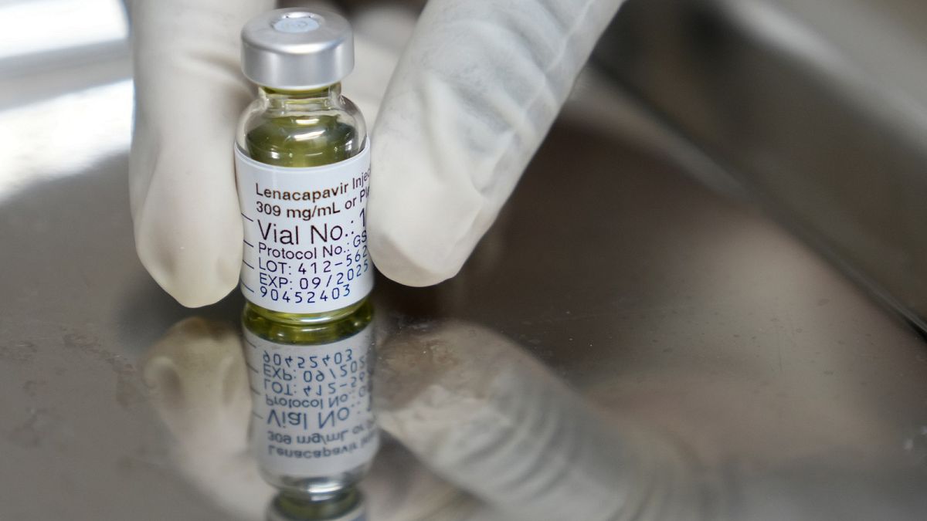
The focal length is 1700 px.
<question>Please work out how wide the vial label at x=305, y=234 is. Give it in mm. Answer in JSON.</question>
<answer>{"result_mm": 15}</answer>
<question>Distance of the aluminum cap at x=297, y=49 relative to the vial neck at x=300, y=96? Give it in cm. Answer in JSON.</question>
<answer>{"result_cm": 1.0}</answer>
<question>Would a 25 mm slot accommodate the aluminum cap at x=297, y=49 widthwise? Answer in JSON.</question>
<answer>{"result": true}</answer>
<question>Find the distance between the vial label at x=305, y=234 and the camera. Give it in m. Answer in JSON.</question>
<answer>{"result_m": 0.210}</answer>
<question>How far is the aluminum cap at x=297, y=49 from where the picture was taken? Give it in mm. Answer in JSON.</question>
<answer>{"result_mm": 199}</answer>
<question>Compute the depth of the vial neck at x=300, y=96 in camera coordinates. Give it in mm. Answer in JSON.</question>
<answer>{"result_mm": 208}</answer>
